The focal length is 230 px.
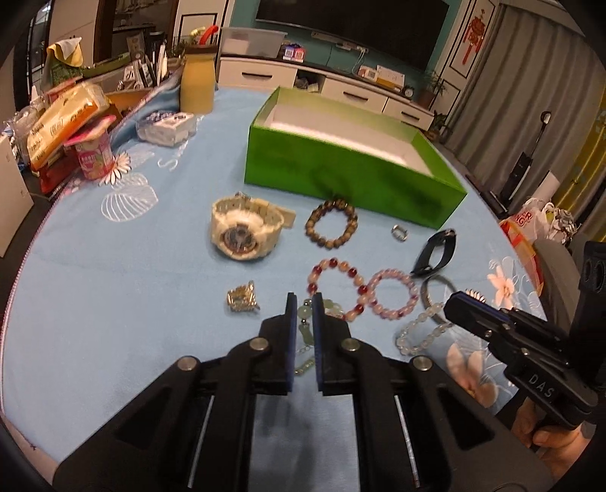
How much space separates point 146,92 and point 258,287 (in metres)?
0.399

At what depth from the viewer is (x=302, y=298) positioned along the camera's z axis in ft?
0.607

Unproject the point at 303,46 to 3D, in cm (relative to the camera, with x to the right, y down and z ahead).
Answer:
(0.4, -170.9, 153.2)

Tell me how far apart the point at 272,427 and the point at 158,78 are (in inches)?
21.02

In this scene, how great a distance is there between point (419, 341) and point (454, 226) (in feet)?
0.766

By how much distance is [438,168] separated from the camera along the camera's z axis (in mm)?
310

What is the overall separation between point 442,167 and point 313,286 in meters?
0.280

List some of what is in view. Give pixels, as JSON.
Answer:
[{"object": "green bracelet", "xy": [303, 322]}]

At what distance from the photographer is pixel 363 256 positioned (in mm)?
232

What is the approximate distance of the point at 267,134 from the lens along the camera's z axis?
0.211 metres

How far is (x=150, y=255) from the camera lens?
0.563ft

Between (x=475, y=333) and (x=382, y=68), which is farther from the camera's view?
(x=382, y=68)

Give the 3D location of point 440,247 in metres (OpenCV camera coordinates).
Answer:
(0.187, 0.011, 0.278)

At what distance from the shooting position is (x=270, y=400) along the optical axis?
12.8 centimetres

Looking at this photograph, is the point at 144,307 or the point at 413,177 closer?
the point at 144,307

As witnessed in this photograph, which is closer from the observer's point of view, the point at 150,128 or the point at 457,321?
the point at 457,321

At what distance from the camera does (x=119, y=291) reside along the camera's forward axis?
0.142 meters

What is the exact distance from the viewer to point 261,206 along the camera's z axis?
0.215m
